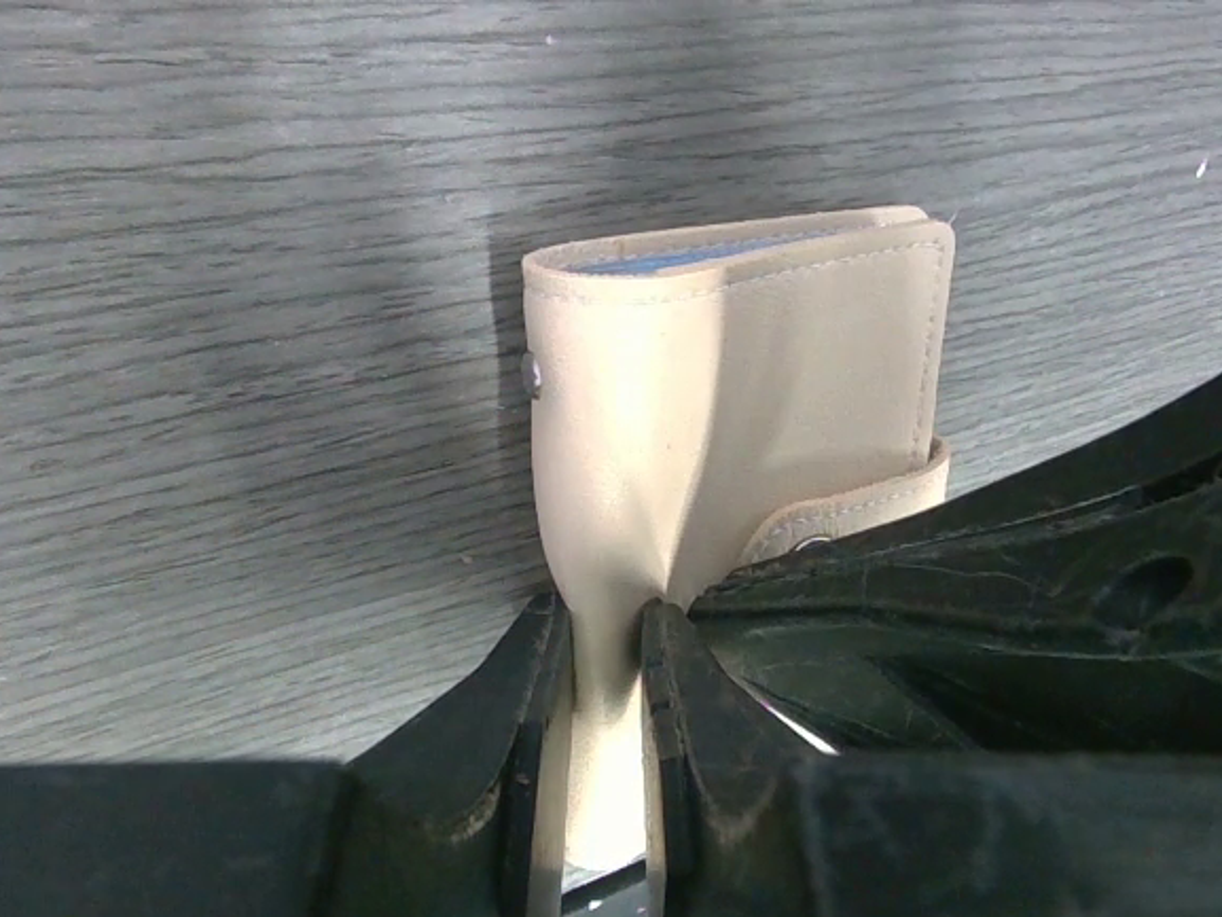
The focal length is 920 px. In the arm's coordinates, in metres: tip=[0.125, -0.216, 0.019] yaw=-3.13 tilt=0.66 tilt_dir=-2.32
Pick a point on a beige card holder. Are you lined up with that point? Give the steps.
Beige card holder: at (731, 339)
Where the gripper would land if lowered straight down: (596, 623)
Offset right in the picture ≈ 0.014 m
Offset up in the picture ≈ 0.048 m
Picture right, in the arm's axes = (cos(yaw), sin(yaw)) = (cos(-3.13), sin(-3.13)) = (-1.000, -0.012)
Picture up, in the arm's axes = (-sin(yaw), cos(yaw)) = (0.012, -1.000)
Move = offset right · picture right + offset up · picture up = 0.014 · (-1.000, -0.012) + 0.048 · (0.012, -1.000) = (-0.013, -0.048) m
Target = tip + move = (0.125, -0.216) + (-0.013, -0.048) = (0.112, -0.264) m
Distance to move = √((-0.013)² + (-0.048)²) = 0.050 m
Lined up (within 0.02 m)? 0.050 ≥ 0.02, so no
